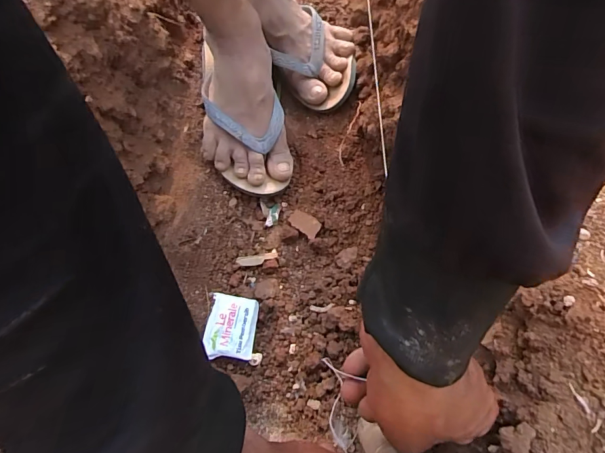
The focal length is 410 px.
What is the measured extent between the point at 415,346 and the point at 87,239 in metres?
0.149

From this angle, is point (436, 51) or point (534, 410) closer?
point (436, 51)

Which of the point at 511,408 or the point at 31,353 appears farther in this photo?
the point at 511,408

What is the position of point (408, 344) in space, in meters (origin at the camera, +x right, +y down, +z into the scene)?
(0.051, 0.057, 0.197)

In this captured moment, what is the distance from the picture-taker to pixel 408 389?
0.206 metres

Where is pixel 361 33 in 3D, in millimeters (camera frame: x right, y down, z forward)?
(85, -277, 584)

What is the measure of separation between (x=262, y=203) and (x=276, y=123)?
0.106 m

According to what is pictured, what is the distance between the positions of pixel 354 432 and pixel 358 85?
1.436ft

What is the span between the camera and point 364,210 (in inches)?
20.05

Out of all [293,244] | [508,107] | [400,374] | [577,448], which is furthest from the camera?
[293,244]

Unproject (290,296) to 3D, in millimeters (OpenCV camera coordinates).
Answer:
(-15, 87, 507)

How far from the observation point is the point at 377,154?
52.6cm

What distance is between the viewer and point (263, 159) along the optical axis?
0.530m

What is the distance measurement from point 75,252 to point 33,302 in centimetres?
1.9

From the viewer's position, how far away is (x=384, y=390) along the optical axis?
0.219m

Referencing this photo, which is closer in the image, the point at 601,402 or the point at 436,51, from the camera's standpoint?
the point at 436,51

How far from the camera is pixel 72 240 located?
13.1 centimetres

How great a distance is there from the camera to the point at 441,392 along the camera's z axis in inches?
8.09

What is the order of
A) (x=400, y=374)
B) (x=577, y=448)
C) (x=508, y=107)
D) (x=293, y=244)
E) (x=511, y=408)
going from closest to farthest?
(x=508, y=107), (x=400, y=374), (x=577, y=448), (x=511, y=408), (x=293, y=244)

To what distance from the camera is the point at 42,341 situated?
0.419 ft

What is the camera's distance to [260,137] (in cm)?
52.2

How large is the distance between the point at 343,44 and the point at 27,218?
21.58 inches

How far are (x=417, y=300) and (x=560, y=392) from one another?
13.5 cm
